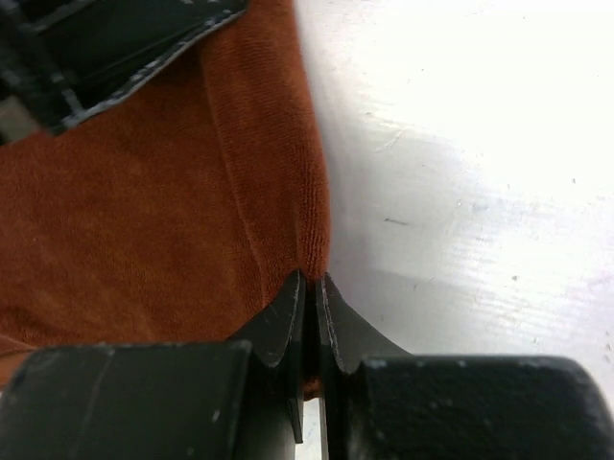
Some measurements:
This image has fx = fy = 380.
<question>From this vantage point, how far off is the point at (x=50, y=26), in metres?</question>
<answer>About 0.097 metres from the camera.</answer>
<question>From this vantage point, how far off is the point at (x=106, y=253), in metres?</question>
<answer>About 0.178 metres from the camera.</answer>
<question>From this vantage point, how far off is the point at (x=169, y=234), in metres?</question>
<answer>About 0.169 metres from the camera.</answer>
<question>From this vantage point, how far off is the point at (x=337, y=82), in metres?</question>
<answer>About 0.154 metres from the camera.</answer>
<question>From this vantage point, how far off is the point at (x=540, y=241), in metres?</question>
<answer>About 0.147 metres from the camera.</answer>
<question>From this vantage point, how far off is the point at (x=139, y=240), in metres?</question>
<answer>About 0.172 metres from the camera.</answer>
